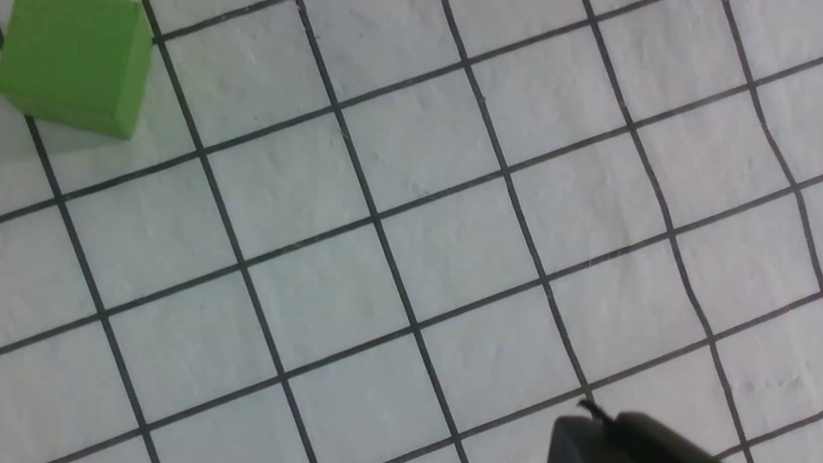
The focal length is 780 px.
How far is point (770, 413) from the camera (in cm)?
27.5
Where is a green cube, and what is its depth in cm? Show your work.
Pixel: (77, 44)
Endpoints: (6, 39), (146, 73)
Size in the image = √((146 − 6)² + (73 − 39)²) = 144 px
Physical size ≈ 4.1 cm
Distance = focal length × physical size / size in the image = 780 × 4.1 / 144 = 22.2 cm
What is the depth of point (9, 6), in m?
0.255
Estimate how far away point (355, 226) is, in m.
0.264
